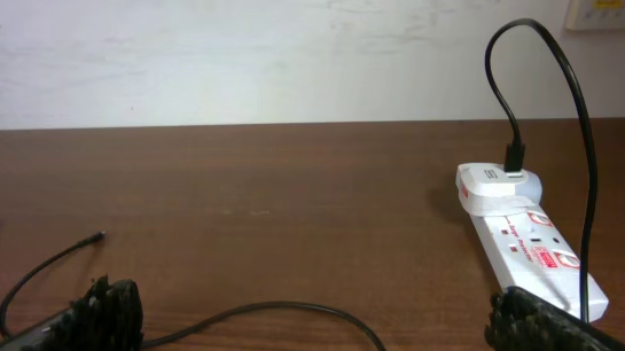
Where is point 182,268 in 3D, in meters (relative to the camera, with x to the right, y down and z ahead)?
(-0.120, 0.087, 0.350)

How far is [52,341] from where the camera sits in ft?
0.219

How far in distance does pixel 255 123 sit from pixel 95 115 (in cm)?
27.8

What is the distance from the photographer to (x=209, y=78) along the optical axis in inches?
23.60

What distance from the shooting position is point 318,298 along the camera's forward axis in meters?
0.312

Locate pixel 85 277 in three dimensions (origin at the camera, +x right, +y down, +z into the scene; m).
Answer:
(-0.209, 0.093, 0.349)

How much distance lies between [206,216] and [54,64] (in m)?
0.419

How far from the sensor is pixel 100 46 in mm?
583

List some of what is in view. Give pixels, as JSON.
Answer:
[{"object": "black adapter lead", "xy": [578, 95]}]

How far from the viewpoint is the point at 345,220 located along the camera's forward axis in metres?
0.399

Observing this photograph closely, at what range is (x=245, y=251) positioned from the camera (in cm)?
36.5

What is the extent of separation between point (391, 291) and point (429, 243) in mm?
74

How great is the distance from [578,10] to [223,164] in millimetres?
539

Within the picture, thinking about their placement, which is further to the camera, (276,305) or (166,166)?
(166,166)

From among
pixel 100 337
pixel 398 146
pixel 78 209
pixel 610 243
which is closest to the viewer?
pixel 100 337

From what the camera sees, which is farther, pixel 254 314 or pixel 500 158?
pixel 500 158

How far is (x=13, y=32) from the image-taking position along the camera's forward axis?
581mm

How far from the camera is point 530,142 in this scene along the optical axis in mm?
529
